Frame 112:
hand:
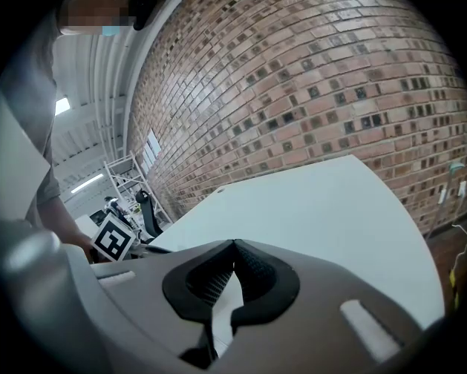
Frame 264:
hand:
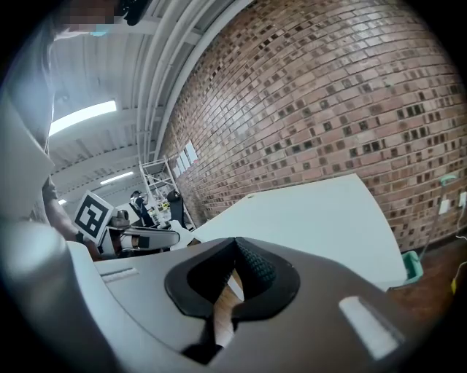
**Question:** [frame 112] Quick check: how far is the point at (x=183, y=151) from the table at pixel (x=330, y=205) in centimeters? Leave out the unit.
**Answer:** 102.6

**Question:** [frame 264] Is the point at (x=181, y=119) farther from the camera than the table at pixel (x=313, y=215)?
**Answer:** yes

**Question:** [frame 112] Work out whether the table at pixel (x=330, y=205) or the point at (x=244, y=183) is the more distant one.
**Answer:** point at (x=244, y=183)

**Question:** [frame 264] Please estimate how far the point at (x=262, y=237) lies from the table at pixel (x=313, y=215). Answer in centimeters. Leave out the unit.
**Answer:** 19.5

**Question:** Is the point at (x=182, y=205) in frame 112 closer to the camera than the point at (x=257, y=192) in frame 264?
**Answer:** no

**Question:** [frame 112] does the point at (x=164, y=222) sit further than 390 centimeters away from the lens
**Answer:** no

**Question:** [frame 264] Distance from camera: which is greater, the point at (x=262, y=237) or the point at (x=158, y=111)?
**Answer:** point at (x=158, y=111)

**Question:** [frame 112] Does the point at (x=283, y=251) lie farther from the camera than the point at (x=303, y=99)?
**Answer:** no

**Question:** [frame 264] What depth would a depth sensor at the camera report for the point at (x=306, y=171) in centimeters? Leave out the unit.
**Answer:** 61.9

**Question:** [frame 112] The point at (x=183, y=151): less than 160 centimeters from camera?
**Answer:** yes

